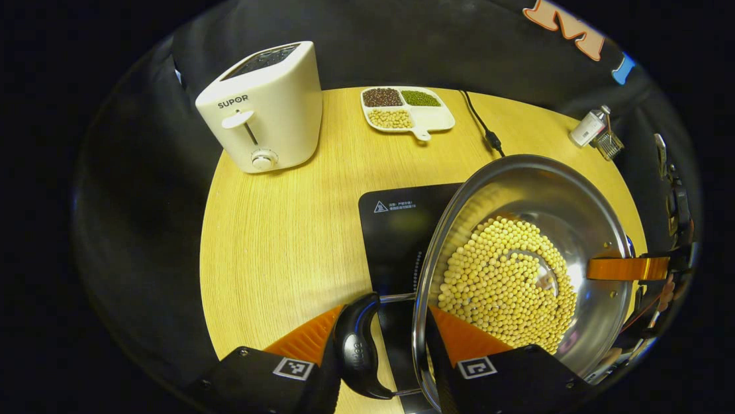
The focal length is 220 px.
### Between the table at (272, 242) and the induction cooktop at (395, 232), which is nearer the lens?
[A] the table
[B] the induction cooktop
[B]

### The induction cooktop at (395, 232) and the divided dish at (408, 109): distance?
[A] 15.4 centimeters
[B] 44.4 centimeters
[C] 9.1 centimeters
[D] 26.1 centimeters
[D]

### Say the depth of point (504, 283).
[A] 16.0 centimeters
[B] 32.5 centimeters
[A]

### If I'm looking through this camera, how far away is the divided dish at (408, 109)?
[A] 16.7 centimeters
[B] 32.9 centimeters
[B]

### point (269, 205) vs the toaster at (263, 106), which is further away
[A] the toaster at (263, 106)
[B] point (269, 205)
[B]

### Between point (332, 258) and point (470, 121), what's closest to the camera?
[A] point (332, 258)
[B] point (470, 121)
[A]

